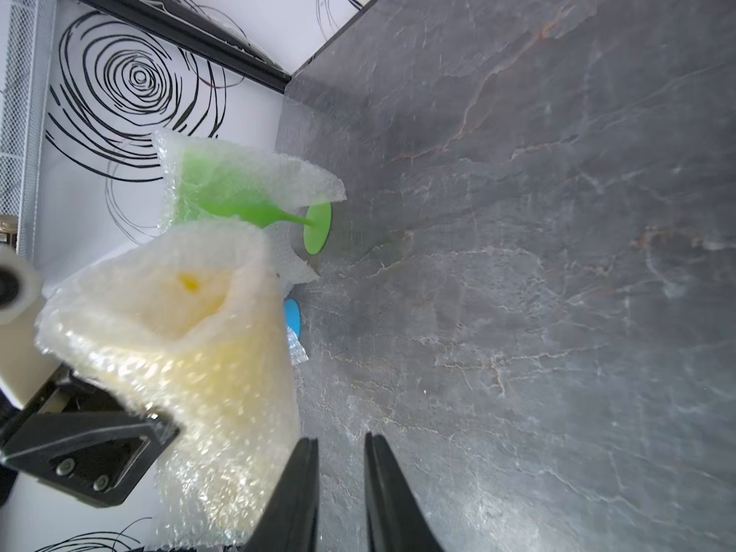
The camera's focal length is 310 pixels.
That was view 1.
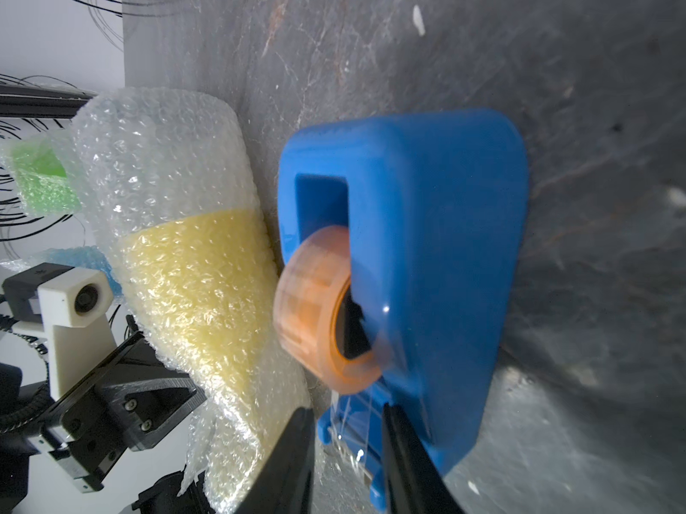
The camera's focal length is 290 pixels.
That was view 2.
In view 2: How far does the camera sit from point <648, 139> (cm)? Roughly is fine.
I'd say 6 cm.
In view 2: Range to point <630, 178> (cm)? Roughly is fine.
The camera is 6 cm from point <630, 178>.
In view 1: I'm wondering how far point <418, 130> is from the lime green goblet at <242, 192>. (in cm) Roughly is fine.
Looks like 18 cm.
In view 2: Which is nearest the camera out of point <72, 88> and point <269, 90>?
Point <269, 90> is closer to the camera.
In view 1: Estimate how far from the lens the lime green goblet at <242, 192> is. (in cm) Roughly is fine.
Somewhere near 31 cm.
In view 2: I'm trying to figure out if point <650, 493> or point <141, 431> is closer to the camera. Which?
Point <650, 493> sits closer.
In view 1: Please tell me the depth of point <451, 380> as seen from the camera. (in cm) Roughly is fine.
Depth: 21 cm.
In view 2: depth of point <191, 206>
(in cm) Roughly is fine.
Somewhere near 17 cm.
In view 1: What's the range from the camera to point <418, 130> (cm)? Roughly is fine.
About 27 cm.
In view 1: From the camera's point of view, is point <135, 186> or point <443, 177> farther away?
Point <135, 186> is farther.
